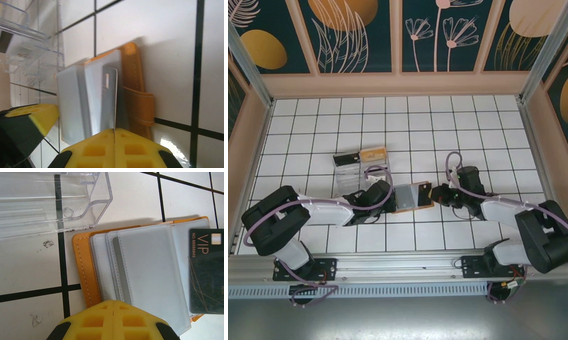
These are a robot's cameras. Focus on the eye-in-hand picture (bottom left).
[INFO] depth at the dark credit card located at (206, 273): 5.3 in.
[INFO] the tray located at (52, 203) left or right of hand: Left.
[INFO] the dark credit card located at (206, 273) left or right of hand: Right.
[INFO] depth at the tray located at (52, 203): 3.6 in.
